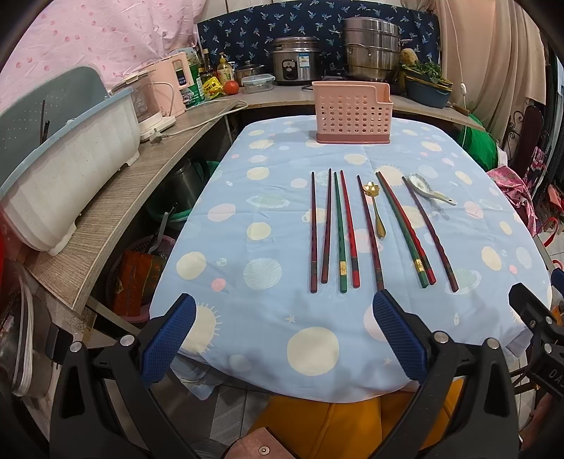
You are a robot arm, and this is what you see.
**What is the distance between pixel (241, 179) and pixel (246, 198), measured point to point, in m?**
about 0.066 m

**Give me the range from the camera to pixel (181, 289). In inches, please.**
about 10.1 in

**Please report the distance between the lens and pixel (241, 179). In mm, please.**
about 414 mm

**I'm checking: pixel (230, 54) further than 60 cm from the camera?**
yep

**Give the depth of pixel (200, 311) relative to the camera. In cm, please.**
about 23.4 cm

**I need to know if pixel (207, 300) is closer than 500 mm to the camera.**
yep

